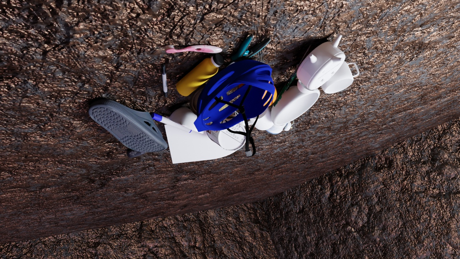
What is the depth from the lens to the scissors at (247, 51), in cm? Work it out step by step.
Edge pixels: (230, 63), (270, 38)
Real span across the view ≈ 11.3 cm
Span in the image = √((270 - 230)² + (63 - 38)²) = 47 px
Focal length ≈ 330 px
Depth = focal length × real span / span in the image = 330 × 11.3 / 47 = 79.3 cm
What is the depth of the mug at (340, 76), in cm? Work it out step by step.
Edge pixels: (355, 62), (326, 93)
Real span across the view ≈ 12.6 cm
Span in the image = √((355 - 326)² + (93 - 62)²) = 42 px
Depth = focal length × real span / span in the image = 330 × 12.6 / 42 = 99.0 cm
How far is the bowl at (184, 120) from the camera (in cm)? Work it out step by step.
Edge pixels: (168, 117), (197, 131)
Real span across the view ≈ 9.6 cm
Span in the image = √((197 - 168)² + (131 - 117)²) = 32 px
Depth = focal length × real span / span in the image = 330 × 9.6 / 32 = 99.0 cm
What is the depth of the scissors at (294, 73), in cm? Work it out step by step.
Edge pixels: (311, 45), (273, 105)
Real span across the view ≈ 19.9 cm
Span in the image = √((311 - 273)² + (105 - 45)²) = 71 px
Depth = focal length × real span / span in the image = 330 × 19.9 / 71 = 92.5 cm
